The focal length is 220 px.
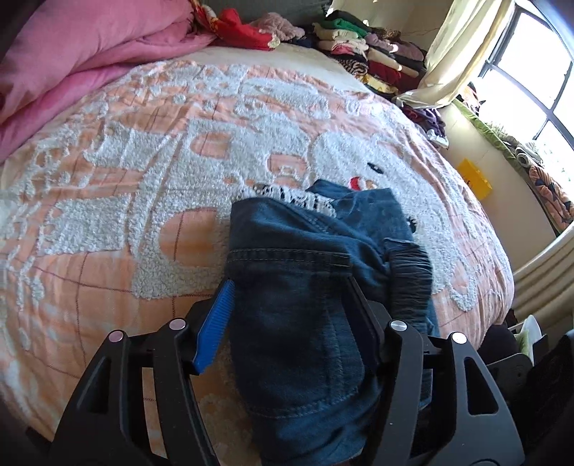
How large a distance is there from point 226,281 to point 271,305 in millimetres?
27

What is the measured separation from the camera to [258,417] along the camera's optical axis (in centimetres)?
8.7

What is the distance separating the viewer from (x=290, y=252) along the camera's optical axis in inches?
4.86

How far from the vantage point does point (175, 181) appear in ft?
0.625

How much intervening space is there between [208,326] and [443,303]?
25.6cm

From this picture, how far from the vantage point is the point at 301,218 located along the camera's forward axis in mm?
142

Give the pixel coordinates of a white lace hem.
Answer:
[287,195]

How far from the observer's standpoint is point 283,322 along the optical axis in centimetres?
11.0

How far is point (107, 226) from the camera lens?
0.469 feet

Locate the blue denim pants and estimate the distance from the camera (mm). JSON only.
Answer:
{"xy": [309, 287], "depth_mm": 119}

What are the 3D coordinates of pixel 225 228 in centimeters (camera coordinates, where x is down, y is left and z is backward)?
(0.0, 5.0, -17.6)

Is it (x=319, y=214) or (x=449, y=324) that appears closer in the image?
(x=319, y=214)

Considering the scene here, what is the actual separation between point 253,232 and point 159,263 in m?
0.079

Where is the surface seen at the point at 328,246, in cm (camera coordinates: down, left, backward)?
(1.0, -2.5, -12.8)

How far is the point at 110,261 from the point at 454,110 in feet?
7.056

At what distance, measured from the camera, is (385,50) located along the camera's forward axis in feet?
3.907

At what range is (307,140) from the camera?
0.295 meters

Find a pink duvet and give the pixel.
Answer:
(83,47)

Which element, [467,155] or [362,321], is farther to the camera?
[467,155]

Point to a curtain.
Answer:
(456,50)

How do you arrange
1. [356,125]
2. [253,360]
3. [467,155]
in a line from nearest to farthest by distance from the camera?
[253,360], [356,125], [467,155]
